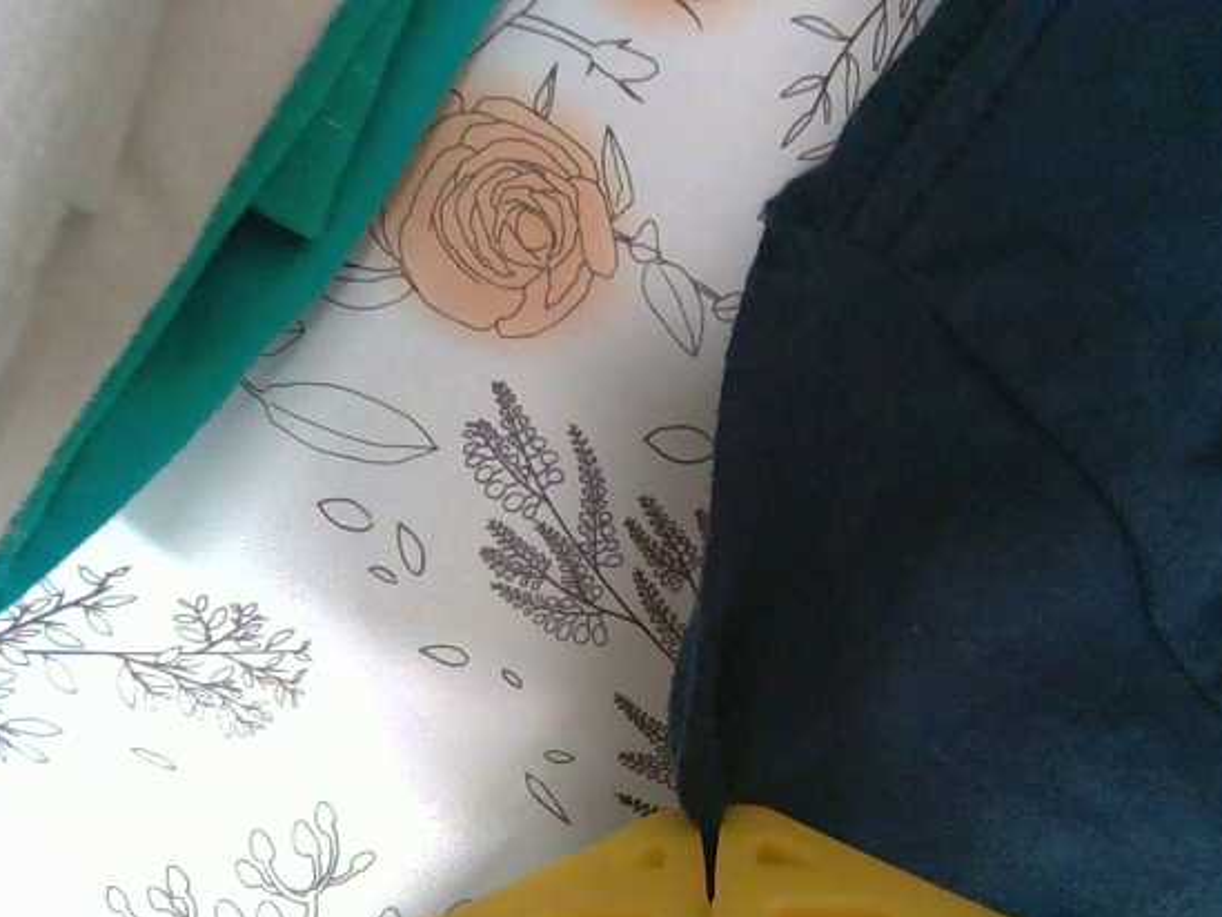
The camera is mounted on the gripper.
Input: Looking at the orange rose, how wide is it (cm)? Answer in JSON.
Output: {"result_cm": 2.4}
